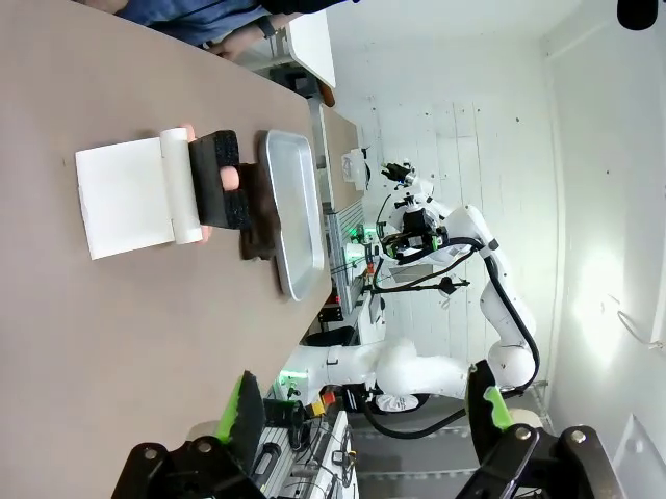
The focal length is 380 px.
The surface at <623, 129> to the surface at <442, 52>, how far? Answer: 2.00 m
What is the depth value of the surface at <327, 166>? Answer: The camera is 2.04 m from the surface at <327, 166>.
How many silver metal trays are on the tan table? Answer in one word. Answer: One
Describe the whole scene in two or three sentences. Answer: The view is turned sideways and shows a tan tabletop with a white sheet rolled at one edge, a black foam-like piece, a dark brown item and a silver metal tray. Beyond the table are white robot arm parts with black cables, some equipment and white walls. Part of a person in blue clothing is visible at the edge of the view.
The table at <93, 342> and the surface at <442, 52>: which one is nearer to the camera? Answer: the table at <93, 342>
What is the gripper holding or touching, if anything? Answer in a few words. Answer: Nothing; it is empty.
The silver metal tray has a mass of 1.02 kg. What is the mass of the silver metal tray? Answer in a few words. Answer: 1.02 kg
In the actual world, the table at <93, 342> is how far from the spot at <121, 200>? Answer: Looks like 0.14 m.
